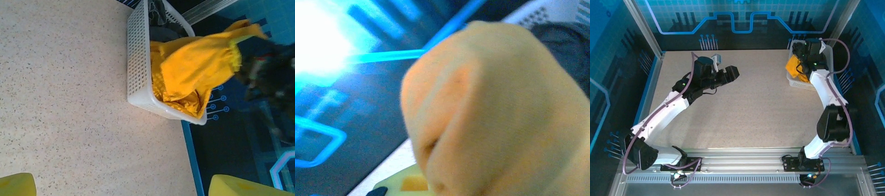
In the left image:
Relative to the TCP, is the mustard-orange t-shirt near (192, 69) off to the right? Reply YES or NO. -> YES
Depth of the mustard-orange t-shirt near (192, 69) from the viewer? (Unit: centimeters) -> About 44.9 cm
